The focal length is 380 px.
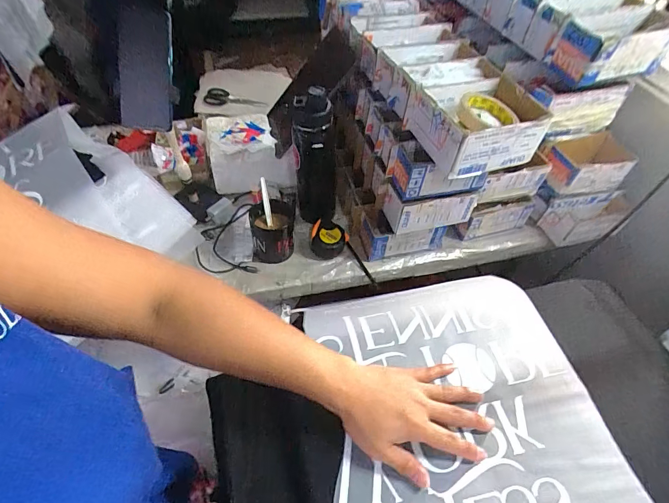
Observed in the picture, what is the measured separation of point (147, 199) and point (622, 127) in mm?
960

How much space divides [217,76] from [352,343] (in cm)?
114.5

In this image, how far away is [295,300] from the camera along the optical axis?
747 mm

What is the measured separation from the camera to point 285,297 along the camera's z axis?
0.733 metres

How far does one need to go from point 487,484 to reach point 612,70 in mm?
590

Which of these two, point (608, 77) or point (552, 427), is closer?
point (552, 427)

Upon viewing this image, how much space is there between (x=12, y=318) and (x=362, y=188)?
0.621m

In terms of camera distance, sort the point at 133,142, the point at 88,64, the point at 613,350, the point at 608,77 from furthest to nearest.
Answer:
1. the point at 88,64
2. the point at 133,142
3. the point at 608,77
4. the point at 613,350

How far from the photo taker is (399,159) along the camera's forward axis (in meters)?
0.634

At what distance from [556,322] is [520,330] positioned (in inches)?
2.78

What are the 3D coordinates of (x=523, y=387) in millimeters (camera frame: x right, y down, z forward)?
(234, 167, 465)

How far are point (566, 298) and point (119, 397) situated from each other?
1.860 feet

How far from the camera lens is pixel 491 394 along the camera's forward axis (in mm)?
457

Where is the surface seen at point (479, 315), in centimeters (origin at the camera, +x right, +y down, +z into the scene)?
(20.1, 9.0, 52.5)

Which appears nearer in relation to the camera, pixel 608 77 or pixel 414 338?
pixel 414 338

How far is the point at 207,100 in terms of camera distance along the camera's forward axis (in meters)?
1.106

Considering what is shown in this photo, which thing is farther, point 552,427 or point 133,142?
point 133,142

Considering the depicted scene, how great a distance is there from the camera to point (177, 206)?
29.04 inches

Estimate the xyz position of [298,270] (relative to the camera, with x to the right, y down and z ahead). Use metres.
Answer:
(-0.071, 0.036, 0.741)

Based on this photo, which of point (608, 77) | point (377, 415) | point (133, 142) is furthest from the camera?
point (133, 142)

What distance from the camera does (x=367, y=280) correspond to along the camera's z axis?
0.743 metres

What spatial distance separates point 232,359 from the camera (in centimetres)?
36.6

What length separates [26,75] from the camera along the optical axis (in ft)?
4.728
